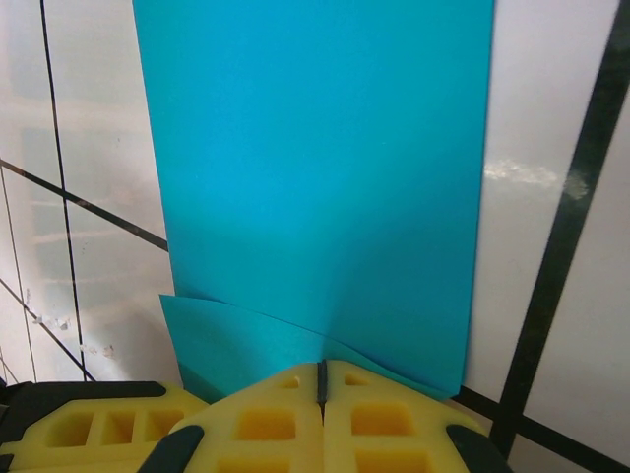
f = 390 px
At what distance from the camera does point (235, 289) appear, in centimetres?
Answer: ~11.1 centimetres
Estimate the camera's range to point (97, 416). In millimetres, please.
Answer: ~108 millimetres
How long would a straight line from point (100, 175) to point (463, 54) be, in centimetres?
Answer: ~14.4 centimetres
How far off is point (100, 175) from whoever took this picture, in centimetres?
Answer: ~15.5 centimetres
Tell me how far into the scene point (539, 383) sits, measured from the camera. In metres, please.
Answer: ~0.065 metres
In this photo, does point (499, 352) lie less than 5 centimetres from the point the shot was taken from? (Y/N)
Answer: N
